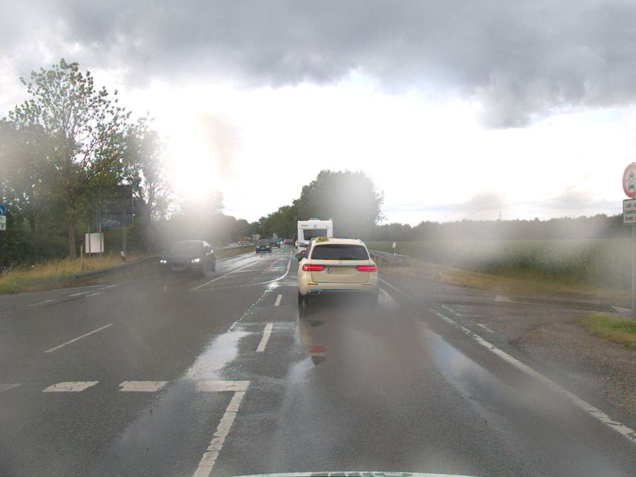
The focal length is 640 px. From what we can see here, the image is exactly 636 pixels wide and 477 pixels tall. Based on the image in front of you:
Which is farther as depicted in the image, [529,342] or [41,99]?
[41,99]

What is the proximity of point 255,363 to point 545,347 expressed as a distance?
4248 mm

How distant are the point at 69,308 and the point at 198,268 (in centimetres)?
1202

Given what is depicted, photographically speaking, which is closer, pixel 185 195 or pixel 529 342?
pixel 529 342

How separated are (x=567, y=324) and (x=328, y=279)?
15.9ft

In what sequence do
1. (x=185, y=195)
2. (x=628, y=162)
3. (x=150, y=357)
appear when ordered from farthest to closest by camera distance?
(x=185, y=195) → (x=628, y=162) → (x=150, y=357)

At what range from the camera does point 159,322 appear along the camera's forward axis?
37.5ft

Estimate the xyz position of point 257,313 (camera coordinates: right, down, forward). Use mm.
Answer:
(-1191, 1418, 12718)

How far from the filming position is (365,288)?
45.0ft

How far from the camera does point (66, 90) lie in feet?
125

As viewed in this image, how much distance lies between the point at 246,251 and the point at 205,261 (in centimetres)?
4725

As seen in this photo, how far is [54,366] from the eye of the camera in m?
7.81

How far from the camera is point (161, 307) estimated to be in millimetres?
14216

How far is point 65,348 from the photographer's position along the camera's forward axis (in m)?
8.96

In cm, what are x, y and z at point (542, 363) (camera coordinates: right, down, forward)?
(274, 145, 780)

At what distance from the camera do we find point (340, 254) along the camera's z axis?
13.9 metres

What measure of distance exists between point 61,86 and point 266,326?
1257 inches

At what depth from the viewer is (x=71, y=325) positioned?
11.8m

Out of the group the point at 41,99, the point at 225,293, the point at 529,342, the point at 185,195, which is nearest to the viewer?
the point at 529,342

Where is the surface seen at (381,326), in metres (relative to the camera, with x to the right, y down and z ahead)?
(1.11, 1.45, 11.11)

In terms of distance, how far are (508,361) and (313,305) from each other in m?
6.60

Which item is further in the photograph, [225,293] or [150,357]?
[225,293]

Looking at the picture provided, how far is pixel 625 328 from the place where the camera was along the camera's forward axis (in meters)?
11.0
